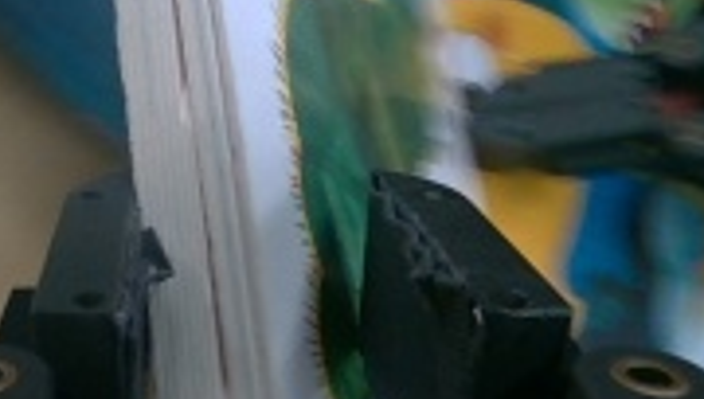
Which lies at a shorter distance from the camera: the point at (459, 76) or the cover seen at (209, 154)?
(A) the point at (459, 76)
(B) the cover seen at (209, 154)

B

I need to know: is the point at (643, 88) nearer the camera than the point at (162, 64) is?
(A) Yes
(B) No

B

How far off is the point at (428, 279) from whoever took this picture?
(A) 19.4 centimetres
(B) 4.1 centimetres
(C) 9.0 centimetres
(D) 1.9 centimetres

C

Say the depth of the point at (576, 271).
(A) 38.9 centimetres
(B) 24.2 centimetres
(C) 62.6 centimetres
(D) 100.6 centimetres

B

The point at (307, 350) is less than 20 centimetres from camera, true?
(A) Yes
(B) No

A

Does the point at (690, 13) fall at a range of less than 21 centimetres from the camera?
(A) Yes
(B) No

B

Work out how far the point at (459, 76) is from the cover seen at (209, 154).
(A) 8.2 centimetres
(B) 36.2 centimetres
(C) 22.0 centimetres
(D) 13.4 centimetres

D

